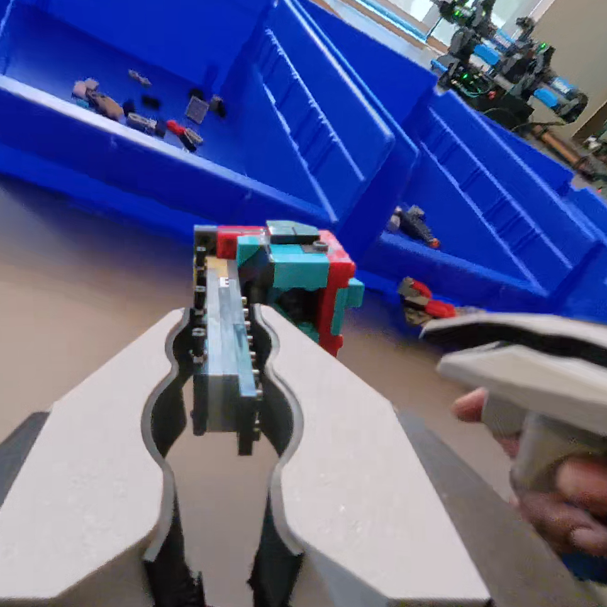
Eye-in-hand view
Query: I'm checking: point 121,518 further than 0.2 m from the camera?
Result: no
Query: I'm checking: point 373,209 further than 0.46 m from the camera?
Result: no
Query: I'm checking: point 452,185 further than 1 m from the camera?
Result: no
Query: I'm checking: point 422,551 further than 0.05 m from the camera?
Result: yes
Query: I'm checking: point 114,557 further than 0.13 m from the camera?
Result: no
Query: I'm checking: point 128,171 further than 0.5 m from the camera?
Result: no
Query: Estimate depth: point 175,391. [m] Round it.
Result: roughly 0.10 m
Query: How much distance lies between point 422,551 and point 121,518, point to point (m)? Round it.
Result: roughly 0.04 m
